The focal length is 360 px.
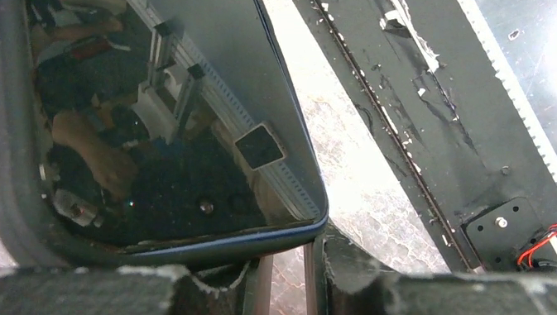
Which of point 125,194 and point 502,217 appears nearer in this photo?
point 125,194

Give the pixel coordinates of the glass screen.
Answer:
(184,125)

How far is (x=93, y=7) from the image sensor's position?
0.287 feet

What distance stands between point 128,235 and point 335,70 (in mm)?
315

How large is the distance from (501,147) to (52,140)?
1.274 feet

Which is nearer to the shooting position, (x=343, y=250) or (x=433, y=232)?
(x=343, y=250)

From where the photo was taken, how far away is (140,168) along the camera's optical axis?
0.287 feet

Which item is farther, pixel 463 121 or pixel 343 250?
pixel 463 121

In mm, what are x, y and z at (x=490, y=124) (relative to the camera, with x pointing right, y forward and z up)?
(213, 350, 33)

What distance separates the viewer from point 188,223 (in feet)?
0.291

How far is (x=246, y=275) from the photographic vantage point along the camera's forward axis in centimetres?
7.2

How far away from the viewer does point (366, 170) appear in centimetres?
36.8

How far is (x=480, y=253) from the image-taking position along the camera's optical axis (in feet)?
1.177

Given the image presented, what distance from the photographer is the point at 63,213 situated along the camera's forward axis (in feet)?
0.233

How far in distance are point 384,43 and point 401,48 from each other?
0.70 inches

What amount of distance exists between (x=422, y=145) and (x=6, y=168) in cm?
35.2

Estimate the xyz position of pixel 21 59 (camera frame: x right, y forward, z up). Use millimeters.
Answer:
(-53, 76, 20)

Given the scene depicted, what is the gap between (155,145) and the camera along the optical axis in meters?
0.091
